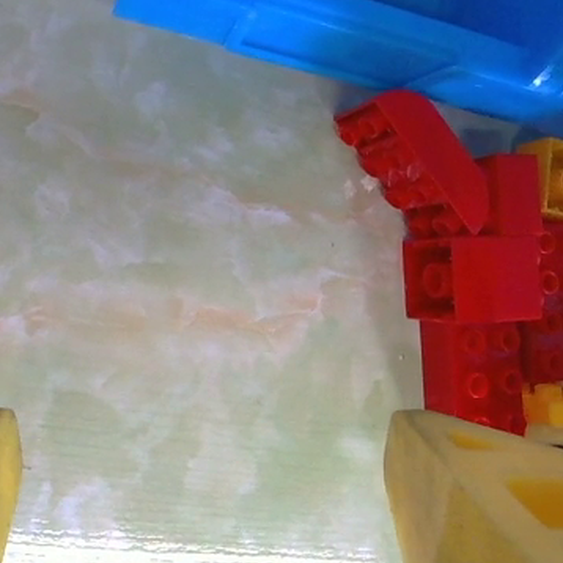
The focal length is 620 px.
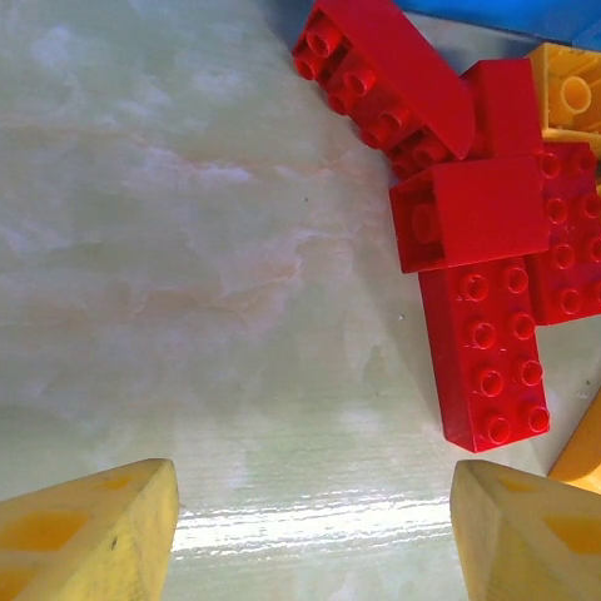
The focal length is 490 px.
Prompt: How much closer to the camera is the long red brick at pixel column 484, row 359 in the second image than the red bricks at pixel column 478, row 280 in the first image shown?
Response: 6.2 centimeters

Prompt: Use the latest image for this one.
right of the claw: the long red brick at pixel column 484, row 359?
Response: yes

